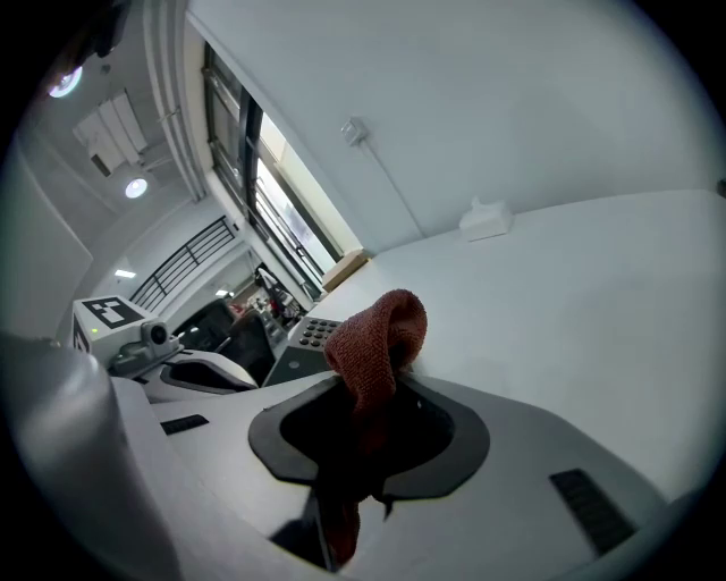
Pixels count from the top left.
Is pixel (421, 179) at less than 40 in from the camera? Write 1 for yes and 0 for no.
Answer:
1
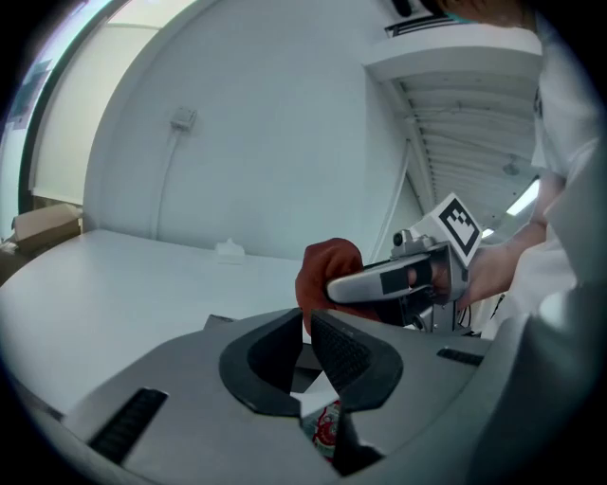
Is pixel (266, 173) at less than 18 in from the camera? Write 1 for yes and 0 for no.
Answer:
0
